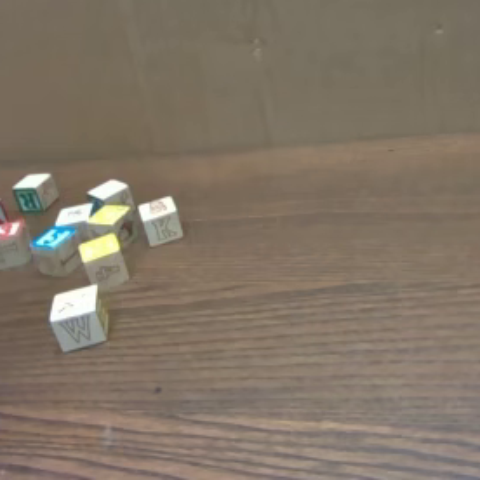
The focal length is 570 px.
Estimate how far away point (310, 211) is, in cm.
51.5
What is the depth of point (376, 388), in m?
0.320
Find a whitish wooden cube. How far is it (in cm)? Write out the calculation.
Location: (79, 315)
Edge pixels: (71, 290), (86, 346)
Size in pixels = sqrt((86 - 71)**2 + (346 - 290)**2) = 58 px
Physical size ~ 4.0 cm
Distance from the camera = focal length * physical size / size in pixels = 570 * 4.0 / 58 = 39.3 cm
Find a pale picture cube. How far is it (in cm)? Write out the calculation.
Location: (157, 211)
Edge pixels: (155, 200), (167, 242)
Size in pixels = sqrt((167 - 155)**2 + (242 - 200)**2) = 44 px
Physical size ~ 3.9 cm
Distance from the camera = focal length * physical size / size in pixels = 570 * 3.9 / 44 = 50.5 cm
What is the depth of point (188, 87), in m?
0.652
